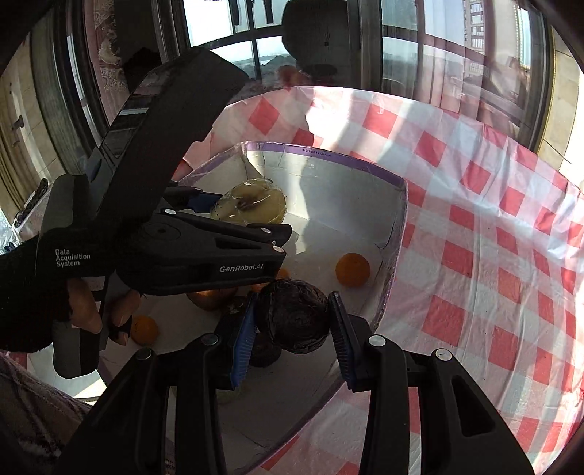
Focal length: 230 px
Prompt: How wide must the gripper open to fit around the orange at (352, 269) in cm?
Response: 4.2 cm

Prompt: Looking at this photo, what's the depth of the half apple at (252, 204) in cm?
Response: 18.0 cm

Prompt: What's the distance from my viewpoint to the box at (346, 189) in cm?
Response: 27.6 cm

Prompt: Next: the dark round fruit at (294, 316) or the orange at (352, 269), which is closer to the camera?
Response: the dark round fruit

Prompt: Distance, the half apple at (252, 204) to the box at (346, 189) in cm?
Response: 14.5 cm

